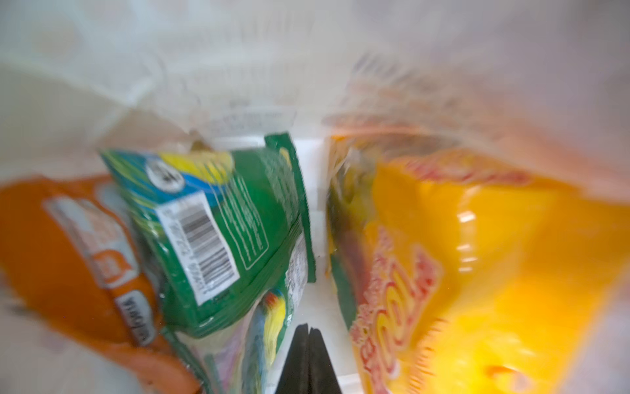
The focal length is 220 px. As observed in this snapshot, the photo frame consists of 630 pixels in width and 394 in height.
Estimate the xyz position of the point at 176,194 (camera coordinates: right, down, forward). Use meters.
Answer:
(-0.043, -0.005, 0.074)

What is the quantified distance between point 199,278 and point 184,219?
0.78 inches

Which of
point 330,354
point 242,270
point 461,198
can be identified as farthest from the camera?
point 330,354

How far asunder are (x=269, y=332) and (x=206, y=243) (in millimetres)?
61

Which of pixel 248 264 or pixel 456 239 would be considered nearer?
pixel 456 239

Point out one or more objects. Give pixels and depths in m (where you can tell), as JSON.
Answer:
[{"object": "green packet", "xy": [239, 231], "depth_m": 0.092}, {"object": "orange packet", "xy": [68, 259]}, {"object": "yellow-orange packet", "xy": [494, 273]}]

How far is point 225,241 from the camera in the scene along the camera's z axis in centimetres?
8.6

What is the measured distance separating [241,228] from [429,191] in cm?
7.2

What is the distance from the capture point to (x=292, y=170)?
14.4 centimetres

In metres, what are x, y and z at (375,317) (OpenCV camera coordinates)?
(0.034, 0.049, 0.106)

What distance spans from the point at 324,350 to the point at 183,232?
0.200 ft

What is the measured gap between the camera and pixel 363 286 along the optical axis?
0.383ft

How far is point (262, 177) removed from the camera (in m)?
0.11

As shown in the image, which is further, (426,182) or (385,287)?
(385,287)

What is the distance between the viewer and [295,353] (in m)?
0.07

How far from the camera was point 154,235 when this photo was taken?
0.222 feet

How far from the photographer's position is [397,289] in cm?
9.0

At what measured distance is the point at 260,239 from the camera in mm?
102
